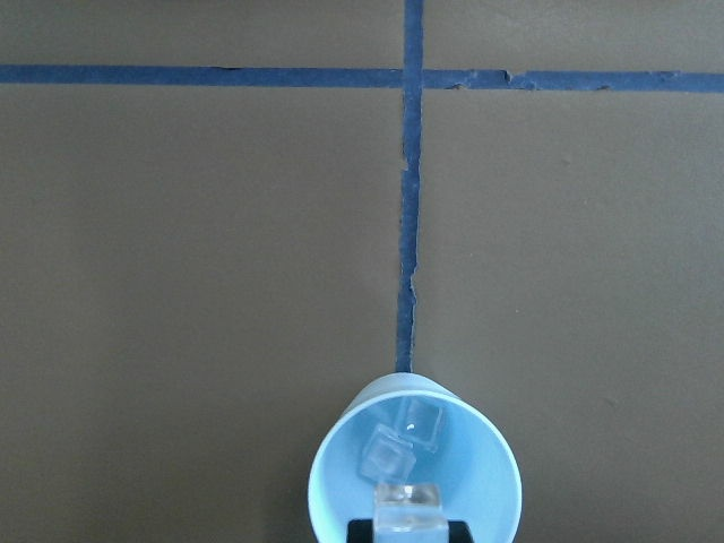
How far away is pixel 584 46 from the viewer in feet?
0.868

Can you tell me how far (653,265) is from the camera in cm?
26.6

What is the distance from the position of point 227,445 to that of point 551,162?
0.221 metres

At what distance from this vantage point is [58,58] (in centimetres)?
27.1

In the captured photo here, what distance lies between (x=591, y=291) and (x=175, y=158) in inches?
8.82

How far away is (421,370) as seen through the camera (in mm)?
269

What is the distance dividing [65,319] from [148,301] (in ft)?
0.149

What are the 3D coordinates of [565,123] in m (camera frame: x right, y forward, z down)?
(0.102, 0.266, -0.074)

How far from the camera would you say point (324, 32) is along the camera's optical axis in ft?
0.879

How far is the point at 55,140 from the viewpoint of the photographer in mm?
272

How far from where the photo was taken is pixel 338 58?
26.8cm

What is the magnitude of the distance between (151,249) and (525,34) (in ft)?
0.726

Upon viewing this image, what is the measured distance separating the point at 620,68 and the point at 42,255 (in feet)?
1.027

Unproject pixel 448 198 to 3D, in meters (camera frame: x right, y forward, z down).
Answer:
(0.044, 0.268, -0.036)

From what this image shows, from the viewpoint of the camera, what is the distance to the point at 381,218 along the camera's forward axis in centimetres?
26.9

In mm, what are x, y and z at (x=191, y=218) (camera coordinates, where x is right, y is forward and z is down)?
(-89, 271, -26)

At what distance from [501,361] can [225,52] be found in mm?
213

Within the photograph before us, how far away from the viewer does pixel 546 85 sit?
0.265m
